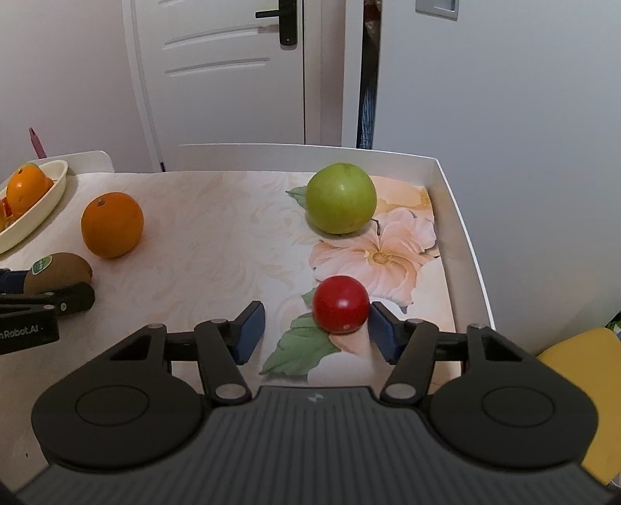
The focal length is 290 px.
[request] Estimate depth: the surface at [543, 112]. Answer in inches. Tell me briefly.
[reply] The surface at [543, 112] sits 9.5 in from the camera.
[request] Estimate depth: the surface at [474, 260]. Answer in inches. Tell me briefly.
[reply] The surface at [474, 260] sits 5.7 in from the camera.
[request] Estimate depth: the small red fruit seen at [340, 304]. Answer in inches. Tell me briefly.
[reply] The small red fruit seen at [340, 304] sits 5.8 in from the camera.
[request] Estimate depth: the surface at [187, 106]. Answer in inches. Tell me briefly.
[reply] The surface at [187, 106] sits 43.0 in from the camera.
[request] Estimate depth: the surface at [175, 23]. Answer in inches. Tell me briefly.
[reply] The surface at [175, 23] sits 32.6 in from the camera.
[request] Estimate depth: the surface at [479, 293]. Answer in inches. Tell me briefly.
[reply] The surface at [479, 293] sits 5.2 in from the camera.
